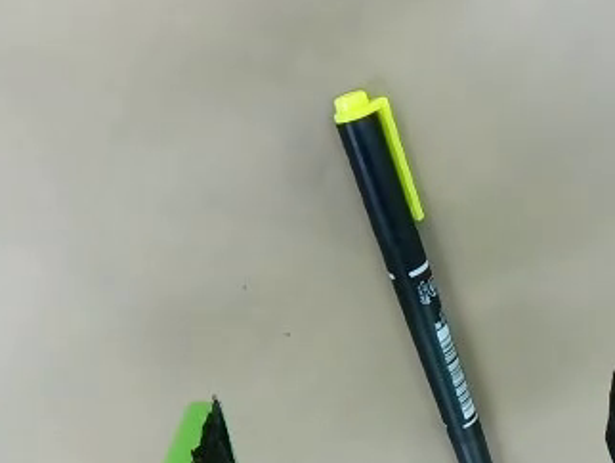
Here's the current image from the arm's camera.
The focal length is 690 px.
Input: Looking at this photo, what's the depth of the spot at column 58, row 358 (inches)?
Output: About 8.7 inches from the camera.
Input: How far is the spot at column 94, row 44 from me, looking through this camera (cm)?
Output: Its depth is about 17.8 centimetres.
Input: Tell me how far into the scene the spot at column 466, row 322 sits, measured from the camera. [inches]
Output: 7.5 inches.
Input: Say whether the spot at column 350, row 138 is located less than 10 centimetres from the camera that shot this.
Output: No
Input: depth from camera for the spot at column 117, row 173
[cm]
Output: Estimated at 19.1 centimetres.
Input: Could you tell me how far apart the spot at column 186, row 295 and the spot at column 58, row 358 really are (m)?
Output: Looks like 0.057 metres.
